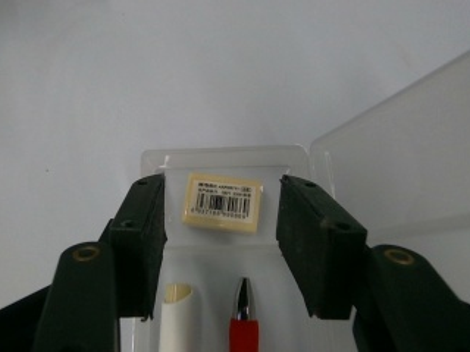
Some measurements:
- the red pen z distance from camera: 12.3cm
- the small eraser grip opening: 3.2cm
